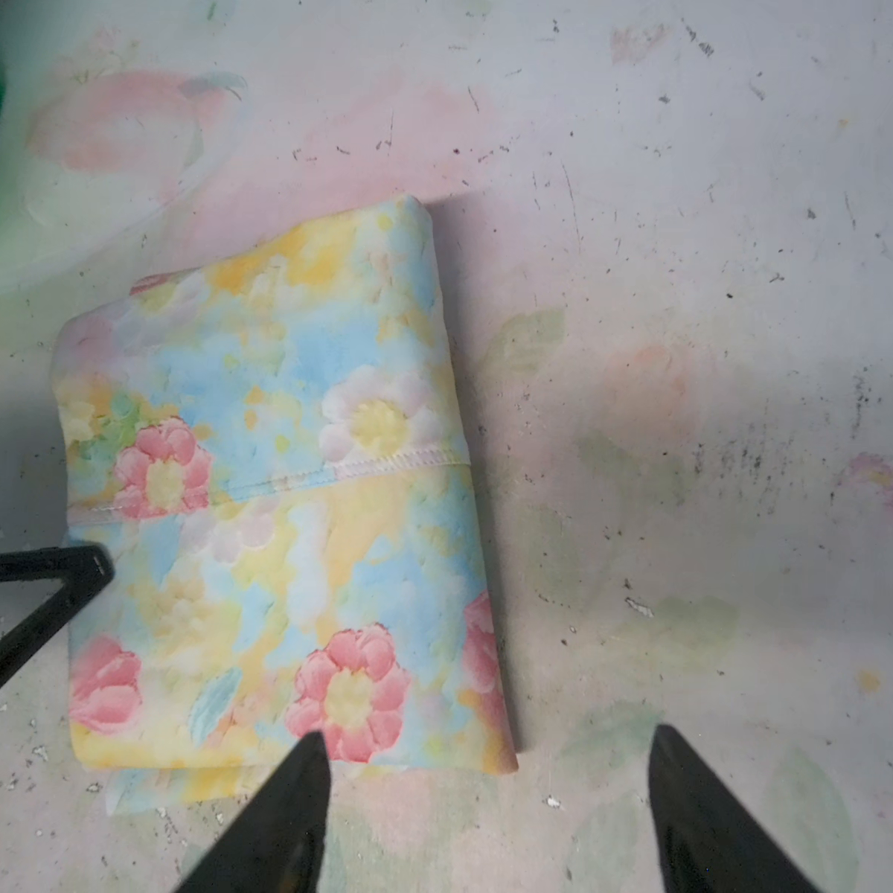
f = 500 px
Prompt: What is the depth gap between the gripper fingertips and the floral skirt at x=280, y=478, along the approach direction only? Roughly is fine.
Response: The floral skirt at x=280, y=478 is 12 centimetres ahead.

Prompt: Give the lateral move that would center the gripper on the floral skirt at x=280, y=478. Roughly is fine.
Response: My estimate is 8 centimetres left.

